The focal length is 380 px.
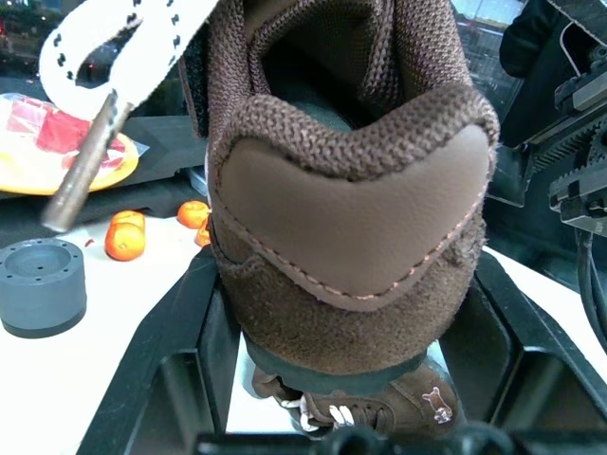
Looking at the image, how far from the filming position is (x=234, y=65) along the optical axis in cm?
6.8

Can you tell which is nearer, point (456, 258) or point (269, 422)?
point (456, 258)

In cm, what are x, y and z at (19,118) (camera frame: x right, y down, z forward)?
(-29.6, -11.6, 38.7)

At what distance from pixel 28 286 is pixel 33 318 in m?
0.03

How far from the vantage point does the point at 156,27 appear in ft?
0.21

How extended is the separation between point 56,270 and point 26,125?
0.597 ft

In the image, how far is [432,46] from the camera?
0.209ft

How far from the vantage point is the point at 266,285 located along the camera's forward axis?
6.4 cm

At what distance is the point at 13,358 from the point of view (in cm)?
29.2

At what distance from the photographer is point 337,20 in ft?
0.22

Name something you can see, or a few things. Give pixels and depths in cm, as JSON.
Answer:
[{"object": "grey cylinder", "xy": [43, 284], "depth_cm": 29.5}, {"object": "yellow plate", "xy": [57, 153], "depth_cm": 38.9}]

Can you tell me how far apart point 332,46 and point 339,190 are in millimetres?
37

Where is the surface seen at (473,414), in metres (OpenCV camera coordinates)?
(0.033, 0.036, 0.071)

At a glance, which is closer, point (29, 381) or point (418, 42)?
point (418, 42)

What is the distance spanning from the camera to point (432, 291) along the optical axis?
2.50 inches

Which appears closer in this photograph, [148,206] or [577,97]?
[577,97]

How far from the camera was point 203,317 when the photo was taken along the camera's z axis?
66 millimetres

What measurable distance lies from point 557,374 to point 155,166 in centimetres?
46.9
